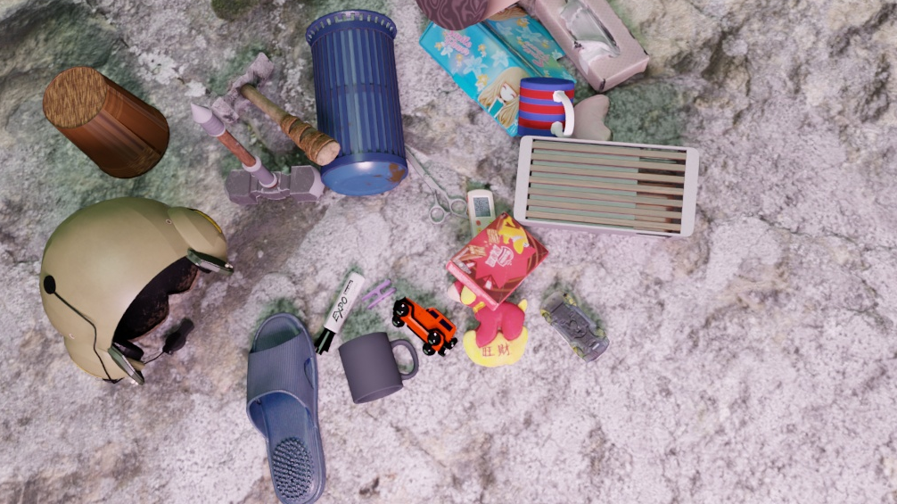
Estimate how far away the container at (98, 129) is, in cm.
125.5
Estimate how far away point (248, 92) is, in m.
1.183
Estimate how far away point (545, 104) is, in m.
1.087
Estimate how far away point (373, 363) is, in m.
1.090
